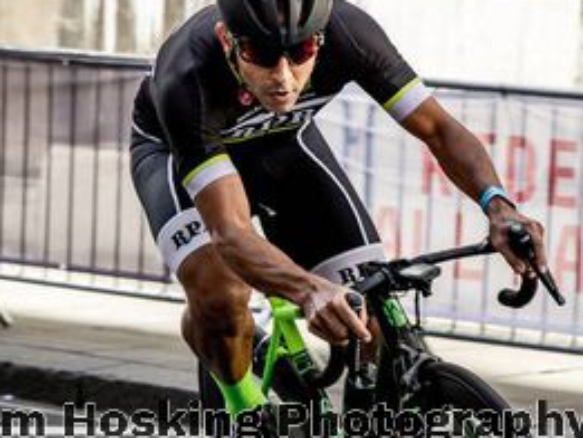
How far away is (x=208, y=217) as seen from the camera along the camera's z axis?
229 inches

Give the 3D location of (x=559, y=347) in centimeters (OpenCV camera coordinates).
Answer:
(116, 56, 1074)

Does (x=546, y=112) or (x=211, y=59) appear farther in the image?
(x=546, y=112)

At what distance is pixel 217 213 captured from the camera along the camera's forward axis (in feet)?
19.0

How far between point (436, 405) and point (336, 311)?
352 mm

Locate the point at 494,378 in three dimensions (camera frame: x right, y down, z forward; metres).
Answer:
(0.91, 0.72, 11.14)

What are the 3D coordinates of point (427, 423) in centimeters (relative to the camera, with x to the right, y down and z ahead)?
(30, 46, 553)

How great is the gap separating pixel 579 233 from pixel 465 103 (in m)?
0.84

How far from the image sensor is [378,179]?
11.3m

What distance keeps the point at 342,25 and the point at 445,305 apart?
522cm

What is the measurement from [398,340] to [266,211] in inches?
34.1

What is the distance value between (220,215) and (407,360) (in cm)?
57

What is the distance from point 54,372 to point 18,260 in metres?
1.49

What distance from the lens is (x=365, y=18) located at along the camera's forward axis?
6114 mm

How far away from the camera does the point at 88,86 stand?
1208 cm

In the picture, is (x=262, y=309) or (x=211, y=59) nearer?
(x=211, y=59)

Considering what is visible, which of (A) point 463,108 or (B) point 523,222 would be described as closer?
(B) point 523,222

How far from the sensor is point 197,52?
5920 millimetres

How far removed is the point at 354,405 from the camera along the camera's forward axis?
5.82 meters

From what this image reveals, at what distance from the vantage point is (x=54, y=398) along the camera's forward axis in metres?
10.9

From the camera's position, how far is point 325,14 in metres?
5.68
